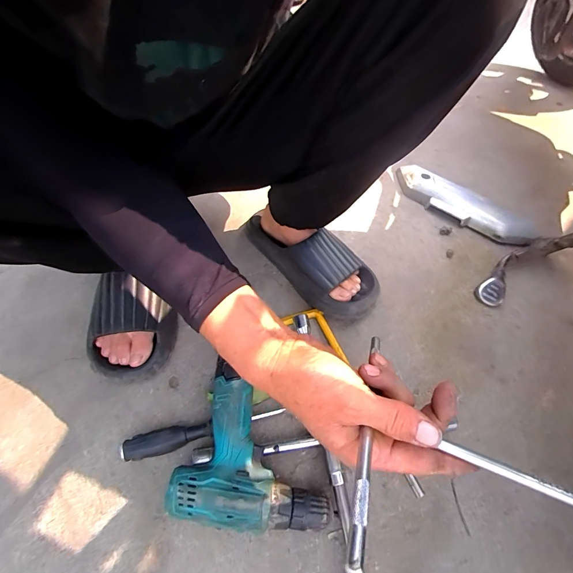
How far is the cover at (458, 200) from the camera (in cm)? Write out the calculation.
Endpoints: (396, 172), (533, 241)
Physical size ≈ 33.5 cm
Size in pixels = sqrt((533 - 396)^2 + (241 - 172)^2) = 153 px
Focal length ≈ 330 px
Depth = focal length * physical size / size in pixels = 330 * 33.5 / 153 = 72.3 cm
